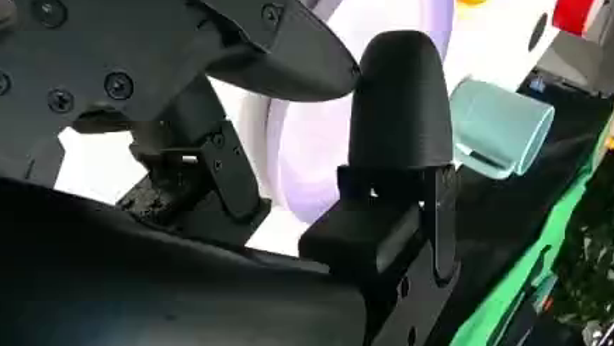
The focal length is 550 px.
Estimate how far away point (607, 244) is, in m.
4.00
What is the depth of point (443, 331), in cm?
90.0
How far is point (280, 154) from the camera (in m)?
0.30
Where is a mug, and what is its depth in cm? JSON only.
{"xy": [500, 127], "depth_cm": 55.1}
